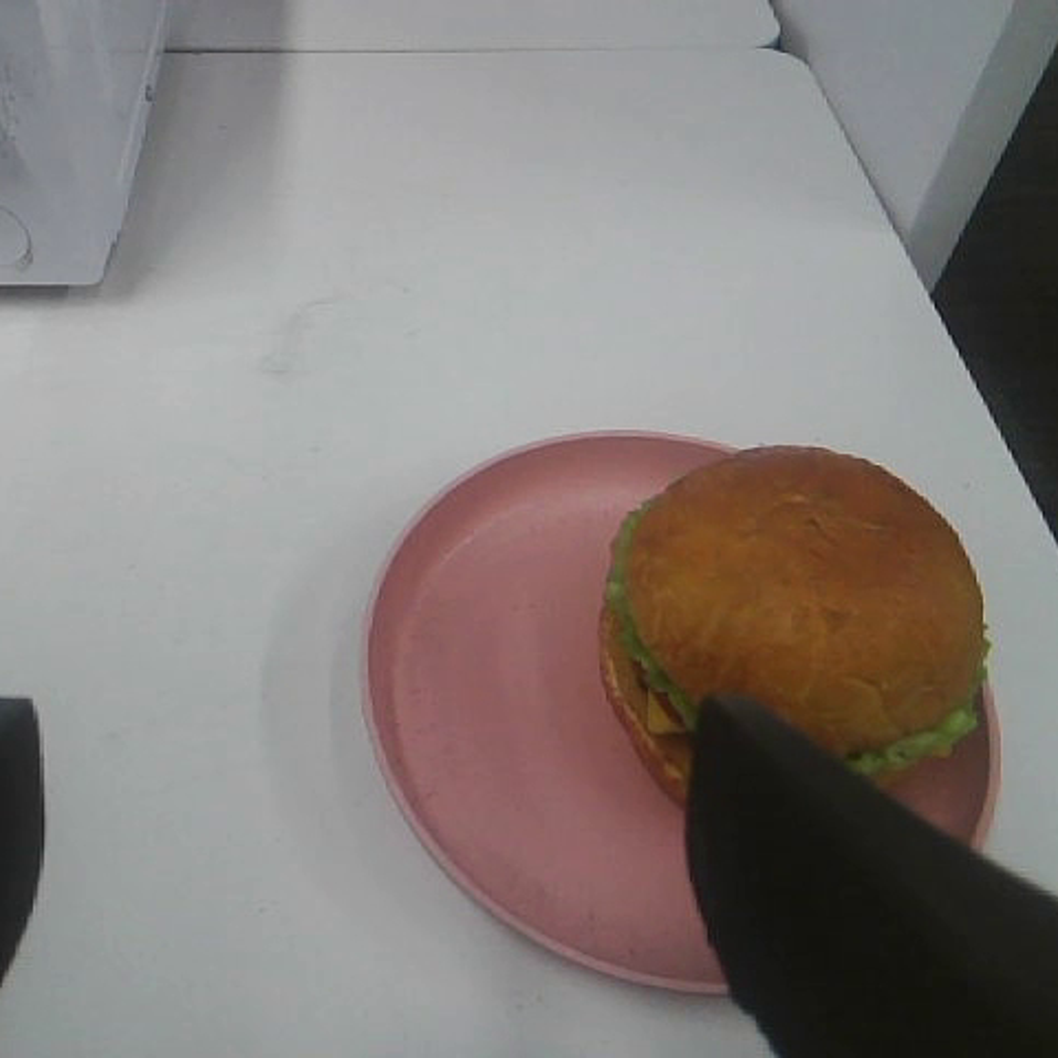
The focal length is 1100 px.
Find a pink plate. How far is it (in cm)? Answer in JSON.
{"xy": [490, 704], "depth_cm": 38.0}
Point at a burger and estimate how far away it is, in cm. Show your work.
Pixel: (801, 607)
Endpoints: (601, 630), (982, 611)
Apparent size = √((982 - 601)² + (630 - 611)²) = 381 px
True size ≈ 10.8 cm
Distance = focal length · true size / apparent size = 1100 · 10.8 / 381 = 31.2 cm
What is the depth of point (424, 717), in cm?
37.6
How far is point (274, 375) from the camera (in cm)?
49.9
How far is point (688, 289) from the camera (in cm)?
53.4
